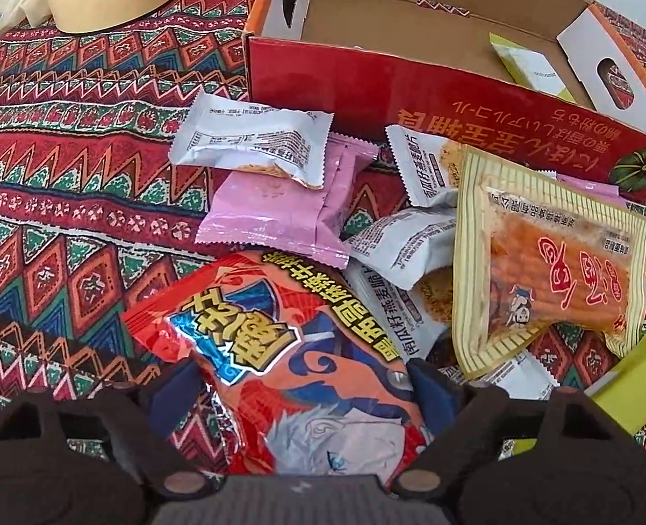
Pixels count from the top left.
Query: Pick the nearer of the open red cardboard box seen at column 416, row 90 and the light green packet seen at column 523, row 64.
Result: open red cardboard box
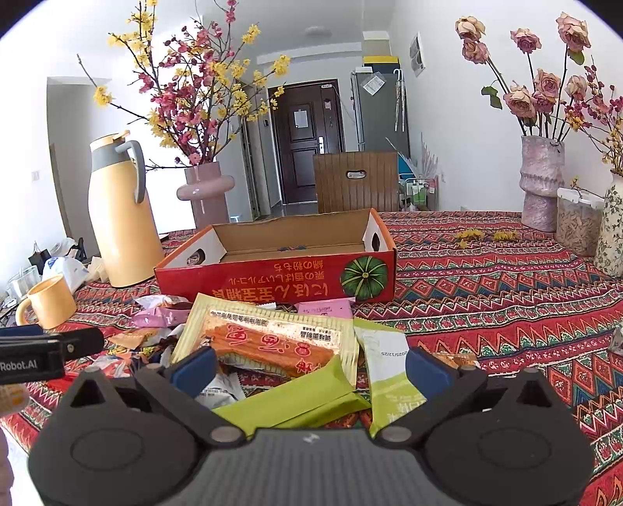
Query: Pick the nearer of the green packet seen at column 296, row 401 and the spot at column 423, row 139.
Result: green packet seen at column 296, row 401
